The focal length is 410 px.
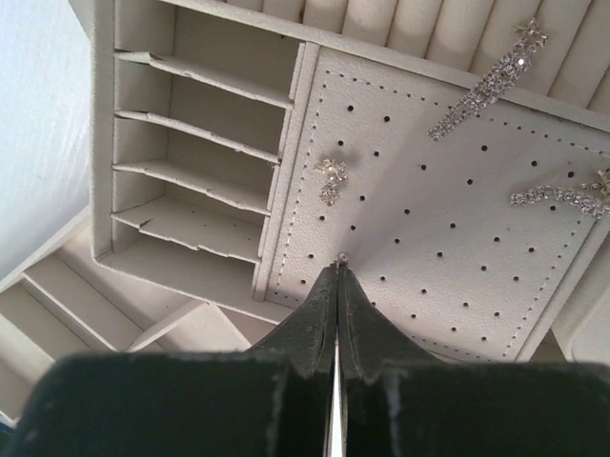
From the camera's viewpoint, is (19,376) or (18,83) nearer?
(18,83)

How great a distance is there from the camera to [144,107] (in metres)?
0.16

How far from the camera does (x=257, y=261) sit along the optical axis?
15.8cm

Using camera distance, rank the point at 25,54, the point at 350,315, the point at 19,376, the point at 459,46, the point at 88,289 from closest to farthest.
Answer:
1. the point at 350,315
2. the point at 459,46
3. the point at 25,54
4. the point at 88,289
5. the point at 19,376

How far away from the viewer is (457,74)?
0.12m

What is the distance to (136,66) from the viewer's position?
14.8 centimetres

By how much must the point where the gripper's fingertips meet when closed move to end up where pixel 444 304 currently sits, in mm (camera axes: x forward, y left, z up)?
(2, -41, -12)

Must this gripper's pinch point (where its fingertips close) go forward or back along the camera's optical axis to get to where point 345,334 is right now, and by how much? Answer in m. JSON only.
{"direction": "back", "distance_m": 0.064}

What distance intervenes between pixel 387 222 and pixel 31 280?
23.1 cm

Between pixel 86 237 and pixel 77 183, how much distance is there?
35mm

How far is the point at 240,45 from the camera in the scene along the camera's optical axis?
0.16 metres

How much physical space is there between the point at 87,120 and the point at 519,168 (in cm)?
22.5

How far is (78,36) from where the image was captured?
22.1 cm

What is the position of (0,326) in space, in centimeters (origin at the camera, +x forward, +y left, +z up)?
(32.1, 22.3, -7.2)

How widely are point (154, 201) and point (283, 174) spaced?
7.1 centimetres

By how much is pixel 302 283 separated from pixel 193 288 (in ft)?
0.14

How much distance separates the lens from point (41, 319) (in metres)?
0.30

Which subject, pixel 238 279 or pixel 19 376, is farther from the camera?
pixel 19 376

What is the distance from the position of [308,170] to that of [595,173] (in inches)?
3.62

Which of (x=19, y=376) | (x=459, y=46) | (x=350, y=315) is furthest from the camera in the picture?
(x=19, y=376)

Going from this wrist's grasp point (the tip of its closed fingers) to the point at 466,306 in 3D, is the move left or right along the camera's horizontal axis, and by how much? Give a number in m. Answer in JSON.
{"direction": "right", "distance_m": 0.049}

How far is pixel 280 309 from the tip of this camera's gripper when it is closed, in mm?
30

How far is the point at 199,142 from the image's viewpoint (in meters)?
0.18

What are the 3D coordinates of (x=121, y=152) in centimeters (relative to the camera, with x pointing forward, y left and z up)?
(15.6, 6.6, 2.8)

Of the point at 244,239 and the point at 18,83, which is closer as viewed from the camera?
the point at 244,239

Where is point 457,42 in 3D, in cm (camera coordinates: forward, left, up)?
(12.1, -4.7, 5.7)

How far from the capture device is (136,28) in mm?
140
